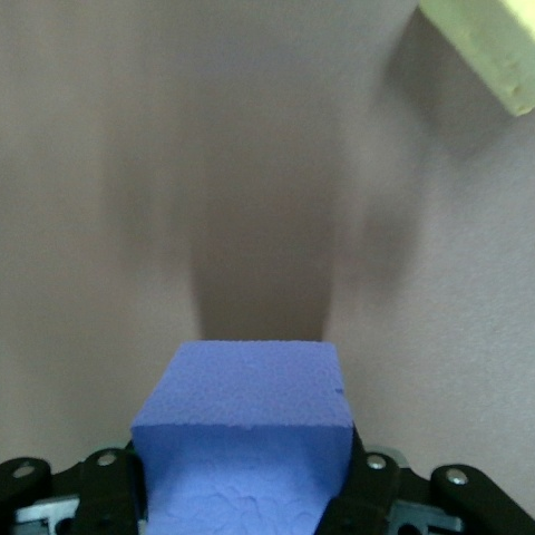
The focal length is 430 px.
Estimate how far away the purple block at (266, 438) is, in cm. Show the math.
Actual size ≈ 5.7 cm
Edge pixels: (133, 438), (351, 438)
Size in the image = 351 − 133 = 218 px
Depth = focal length × actual size / size in the image = 430 × 5.7 / 218 = 11.2 cm
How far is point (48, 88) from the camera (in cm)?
21.2
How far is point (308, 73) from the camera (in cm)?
18.1
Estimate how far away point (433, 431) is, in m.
0.202
